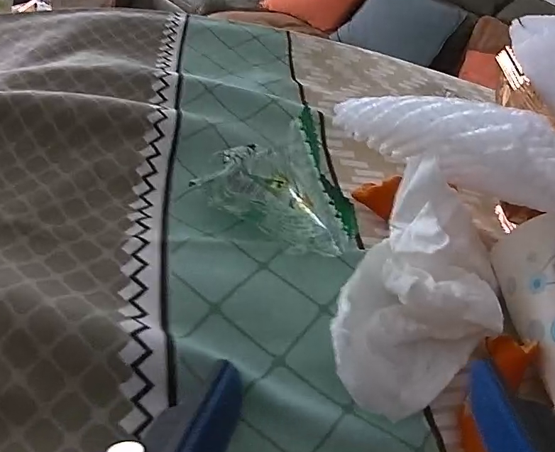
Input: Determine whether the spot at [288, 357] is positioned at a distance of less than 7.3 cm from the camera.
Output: no
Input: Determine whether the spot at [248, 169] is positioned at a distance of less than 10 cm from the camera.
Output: no
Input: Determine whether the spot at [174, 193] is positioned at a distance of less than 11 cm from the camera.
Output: no
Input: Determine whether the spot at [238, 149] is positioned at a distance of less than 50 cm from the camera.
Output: yes
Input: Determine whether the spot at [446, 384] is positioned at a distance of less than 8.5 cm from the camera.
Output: no
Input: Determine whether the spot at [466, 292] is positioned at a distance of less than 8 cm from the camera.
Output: no
